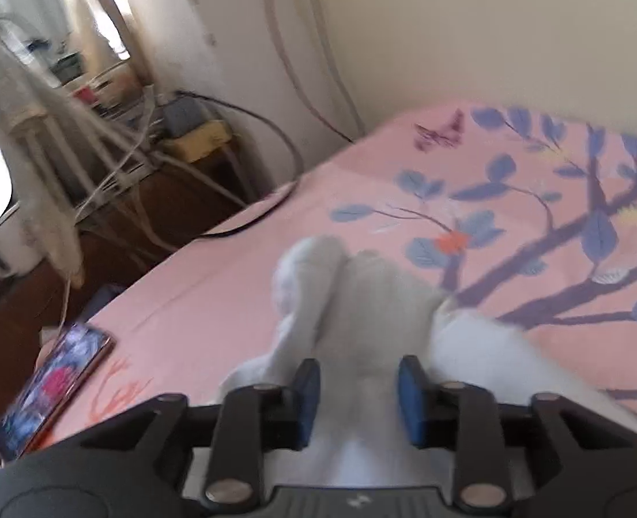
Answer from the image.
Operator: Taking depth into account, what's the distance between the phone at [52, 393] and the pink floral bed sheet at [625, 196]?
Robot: About 46.3 cm, straight-line.
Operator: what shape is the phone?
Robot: rectangular
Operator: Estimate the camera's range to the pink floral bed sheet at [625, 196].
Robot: Somewhere near 23.0 cm.
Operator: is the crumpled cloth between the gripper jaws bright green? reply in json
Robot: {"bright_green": false, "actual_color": "white"}
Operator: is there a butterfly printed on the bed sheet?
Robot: yes, there is
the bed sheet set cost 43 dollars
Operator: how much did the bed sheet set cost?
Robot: 43 dollars
